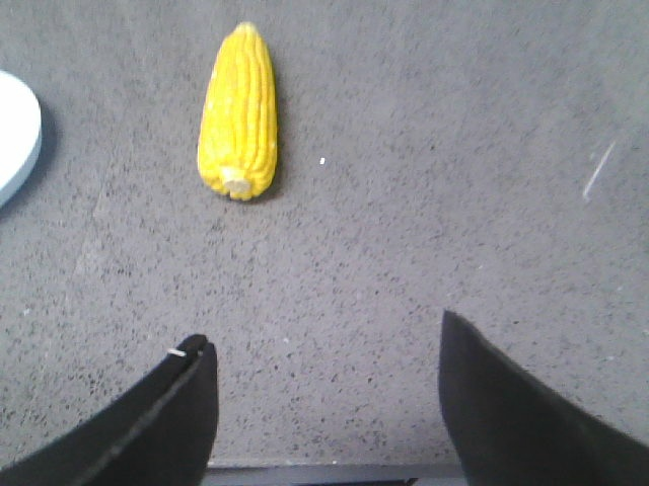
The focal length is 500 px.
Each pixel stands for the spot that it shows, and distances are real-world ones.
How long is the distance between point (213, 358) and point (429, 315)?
0.200m

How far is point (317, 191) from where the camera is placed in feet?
1.144

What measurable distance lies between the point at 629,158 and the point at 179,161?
32.5 centimetres

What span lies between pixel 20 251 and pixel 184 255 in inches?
4.08

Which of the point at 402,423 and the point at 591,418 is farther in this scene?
the point at 402,423

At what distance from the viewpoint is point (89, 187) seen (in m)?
0.350

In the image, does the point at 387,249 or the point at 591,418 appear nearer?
the point at 591,418

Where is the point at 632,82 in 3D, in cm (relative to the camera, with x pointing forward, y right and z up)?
(41.2, 25.5, 12.2)

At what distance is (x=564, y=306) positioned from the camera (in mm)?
296

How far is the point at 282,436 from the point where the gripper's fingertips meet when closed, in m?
0.159

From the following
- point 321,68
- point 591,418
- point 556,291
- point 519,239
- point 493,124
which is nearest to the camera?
point 591,418

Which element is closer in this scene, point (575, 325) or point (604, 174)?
point (575, 325)

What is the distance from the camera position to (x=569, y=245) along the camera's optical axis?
32.1 centimetres

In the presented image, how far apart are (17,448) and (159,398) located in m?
0.225

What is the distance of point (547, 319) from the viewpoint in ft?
0.957

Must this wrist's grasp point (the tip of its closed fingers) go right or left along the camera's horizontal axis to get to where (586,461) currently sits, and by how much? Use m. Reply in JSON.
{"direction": "right", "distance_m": 0.031}

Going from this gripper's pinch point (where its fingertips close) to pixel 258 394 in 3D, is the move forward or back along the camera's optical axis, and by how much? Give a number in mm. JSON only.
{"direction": "forward", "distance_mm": 152}

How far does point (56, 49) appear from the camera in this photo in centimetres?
44.2

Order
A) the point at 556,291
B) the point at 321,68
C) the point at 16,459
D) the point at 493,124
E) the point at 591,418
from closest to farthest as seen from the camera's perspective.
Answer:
the point at 591,418 < the point at 16,459 < the point at 556,291 < the point at 493,124 < the point at 321,68

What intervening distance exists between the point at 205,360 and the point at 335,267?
0.690 ft

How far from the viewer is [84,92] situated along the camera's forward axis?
407mm

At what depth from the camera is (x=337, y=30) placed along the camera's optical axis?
45.8cm

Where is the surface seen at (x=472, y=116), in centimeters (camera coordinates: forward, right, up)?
(39.0, 11.7, 8.9)

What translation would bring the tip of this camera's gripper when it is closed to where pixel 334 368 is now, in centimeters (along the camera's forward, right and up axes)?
(15.9, 0.4, -4.4)

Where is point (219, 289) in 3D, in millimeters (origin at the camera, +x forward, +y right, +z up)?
(305, -62, -35)

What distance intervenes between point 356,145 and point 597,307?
0.627 ft

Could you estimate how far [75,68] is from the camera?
42.6cm
